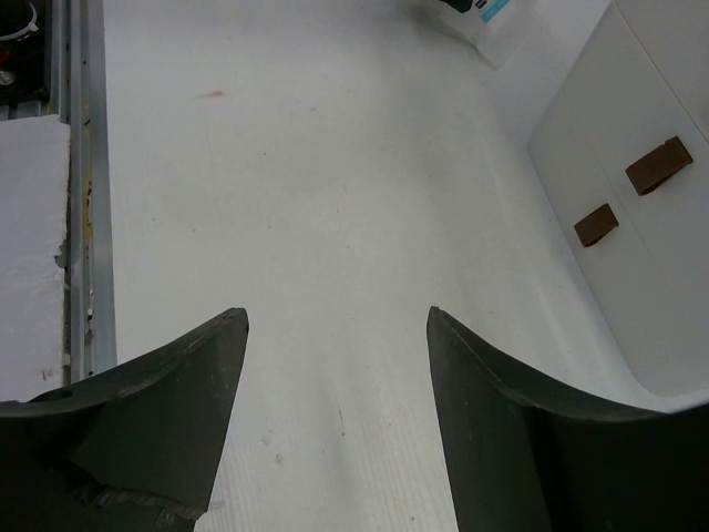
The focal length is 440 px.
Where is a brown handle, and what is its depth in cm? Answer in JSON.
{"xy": [670, 157], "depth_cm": 26.6}
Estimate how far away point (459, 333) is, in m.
0.119
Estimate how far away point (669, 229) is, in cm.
28.2
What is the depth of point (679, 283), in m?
0.283
